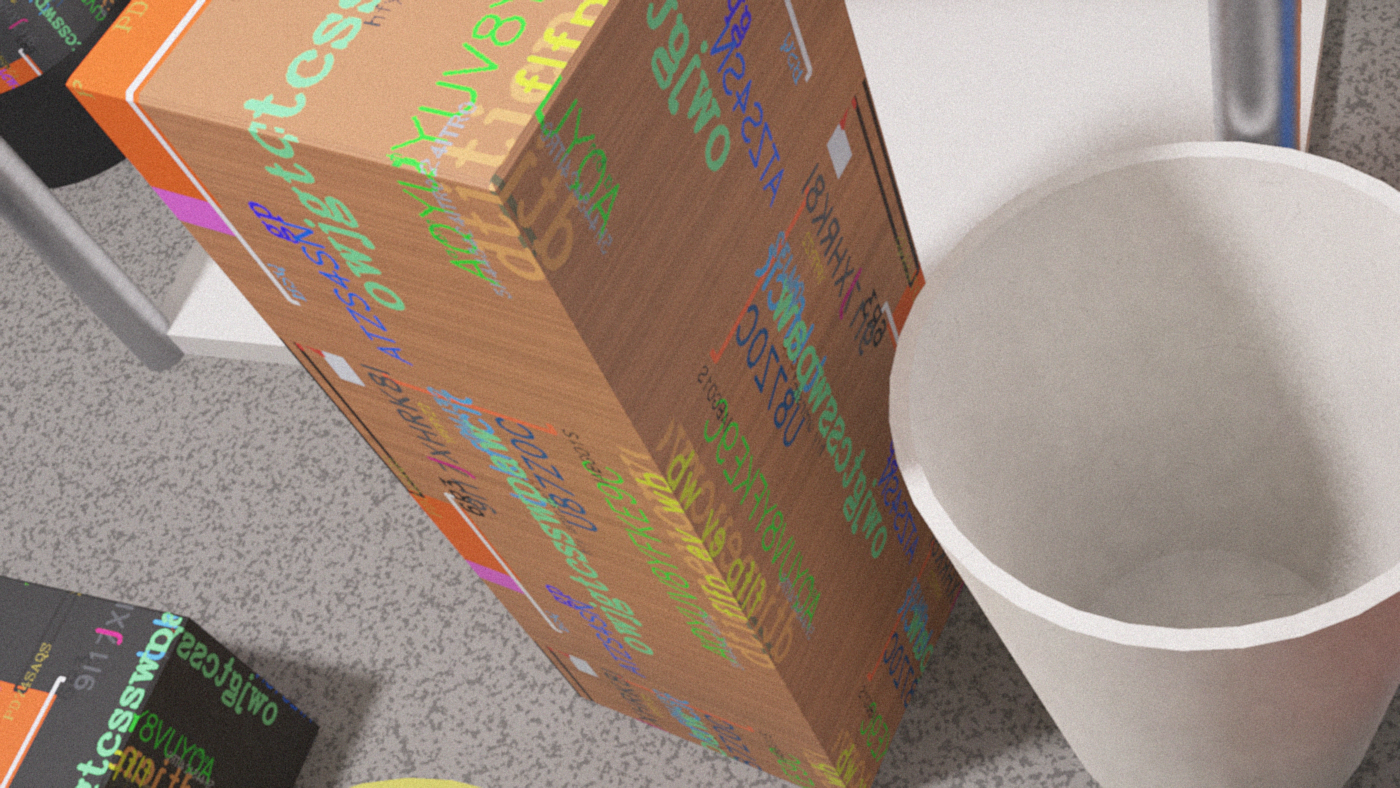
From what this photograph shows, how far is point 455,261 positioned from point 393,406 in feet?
0.208

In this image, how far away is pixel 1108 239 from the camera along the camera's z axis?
280mm

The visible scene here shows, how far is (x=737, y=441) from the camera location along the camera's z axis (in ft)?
0.820

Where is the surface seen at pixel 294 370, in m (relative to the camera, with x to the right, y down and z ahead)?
(-0.107, -0.006, 0.450)

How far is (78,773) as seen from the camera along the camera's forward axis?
0.326m

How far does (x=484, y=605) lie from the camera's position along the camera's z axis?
39.3 centimetres

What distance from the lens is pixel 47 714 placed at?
0.336 m

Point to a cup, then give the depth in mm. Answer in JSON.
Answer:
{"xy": [1175, 456], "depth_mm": 324}

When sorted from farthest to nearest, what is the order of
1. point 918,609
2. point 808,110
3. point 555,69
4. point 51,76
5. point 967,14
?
1. point 51,76
2. point 967,14
3. point 918,609
4. point 808,110
5. point 555,69

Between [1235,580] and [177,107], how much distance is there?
23.0cm

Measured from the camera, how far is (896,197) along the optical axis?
27.7 centimetres

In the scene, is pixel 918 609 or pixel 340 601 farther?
pixel 340 601

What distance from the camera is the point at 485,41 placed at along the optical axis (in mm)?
196

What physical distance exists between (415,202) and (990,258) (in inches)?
4.35

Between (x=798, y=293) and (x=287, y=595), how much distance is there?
20.3 centimetres

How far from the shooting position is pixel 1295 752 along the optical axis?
27.2cm

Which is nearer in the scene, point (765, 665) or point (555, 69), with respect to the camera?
point (555, 69)

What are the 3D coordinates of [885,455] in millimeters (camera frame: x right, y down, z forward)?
(33, 11, 303)
